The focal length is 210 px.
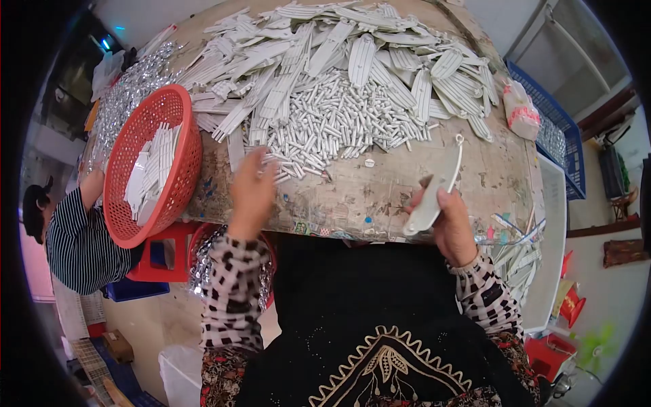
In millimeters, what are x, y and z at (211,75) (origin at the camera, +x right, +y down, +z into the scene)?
(-362, -367, 419)

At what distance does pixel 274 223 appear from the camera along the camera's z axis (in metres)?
0.385

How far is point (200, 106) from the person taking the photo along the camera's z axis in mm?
382

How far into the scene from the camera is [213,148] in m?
0.428

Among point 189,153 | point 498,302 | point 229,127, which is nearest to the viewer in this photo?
point 498,302

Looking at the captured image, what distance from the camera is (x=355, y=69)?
0.373 metres

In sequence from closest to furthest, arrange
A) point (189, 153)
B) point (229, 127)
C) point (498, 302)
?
1. point (498, 302)
2. point (189, 153)
3. point (229, 127)

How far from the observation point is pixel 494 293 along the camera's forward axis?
25.0 cm

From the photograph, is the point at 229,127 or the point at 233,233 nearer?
the point at 233,233

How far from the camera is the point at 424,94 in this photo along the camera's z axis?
396mm

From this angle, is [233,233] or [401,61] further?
[401,61]

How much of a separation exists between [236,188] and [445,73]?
0.496 metres

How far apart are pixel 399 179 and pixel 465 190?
0.149 meters

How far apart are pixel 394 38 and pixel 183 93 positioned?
0.482 m

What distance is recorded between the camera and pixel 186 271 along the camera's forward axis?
2.704 feet

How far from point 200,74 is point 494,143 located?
2.791 ft

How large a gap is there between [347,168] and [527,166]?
495 mm

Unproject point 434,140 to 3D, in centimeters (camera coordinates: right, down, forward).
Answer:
(19.9, -13.6, 39.5)

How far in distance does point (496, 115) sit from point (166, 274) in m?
1.471

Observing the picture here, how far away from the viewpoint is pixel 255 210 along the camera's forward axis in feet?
0.939

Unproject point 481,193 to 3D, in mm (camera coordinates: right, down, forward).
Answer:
(303, -26, 375)

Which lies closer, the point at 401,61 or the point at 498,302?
the point at 498,302

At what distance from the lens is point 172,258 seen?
1132mm
